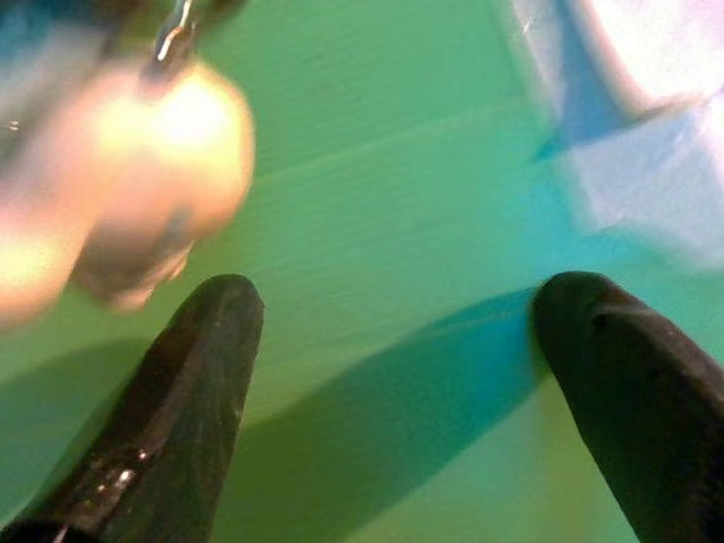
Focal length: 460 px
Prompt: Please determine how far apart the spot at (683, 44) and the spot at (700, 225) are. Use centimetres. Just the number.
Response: 4.6

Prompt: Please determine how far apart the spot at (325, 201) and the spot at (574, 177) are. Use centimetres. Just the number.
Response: 6.4

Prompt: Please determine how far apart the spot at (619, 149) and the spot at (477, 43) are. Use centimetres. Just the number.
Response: 4.7

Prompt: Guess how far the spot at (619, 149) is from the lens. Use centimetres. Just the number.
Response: 11.3

